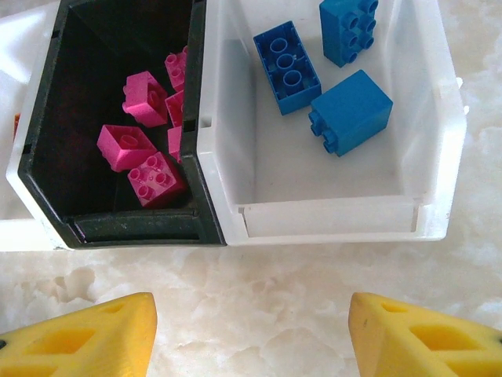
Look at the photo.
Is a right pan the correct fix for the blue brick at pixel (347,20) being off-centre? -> yes
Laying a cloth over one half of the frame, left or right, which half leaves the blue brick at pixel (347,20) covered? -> right
